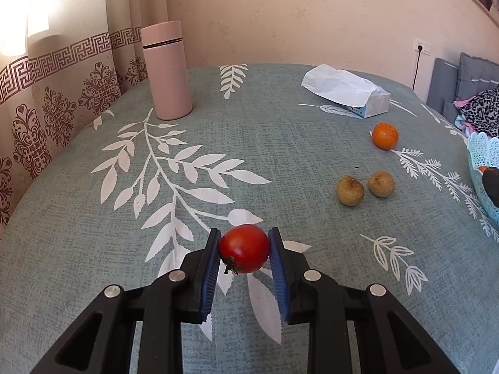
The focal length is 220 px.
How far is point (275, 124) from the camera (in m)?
0.30
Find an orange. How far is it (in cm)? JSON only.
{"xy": [385, 134], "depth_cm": 24.3}
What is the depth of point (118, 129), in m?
0.30
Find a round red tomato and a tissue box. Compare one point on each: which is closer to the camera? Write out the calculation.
Round red tomato: pixel (245, 246), depth ≈ 10.6 cm
Tissue box: pixel (377, 104), depth ≈ 31.7 cm
Depths: 10.6 < 31.7
Answer: round red tomato
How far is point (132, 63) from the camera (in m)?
0.49
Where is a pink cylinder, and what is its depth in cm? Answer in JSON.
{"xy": [162, 43], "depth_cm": 25.6}
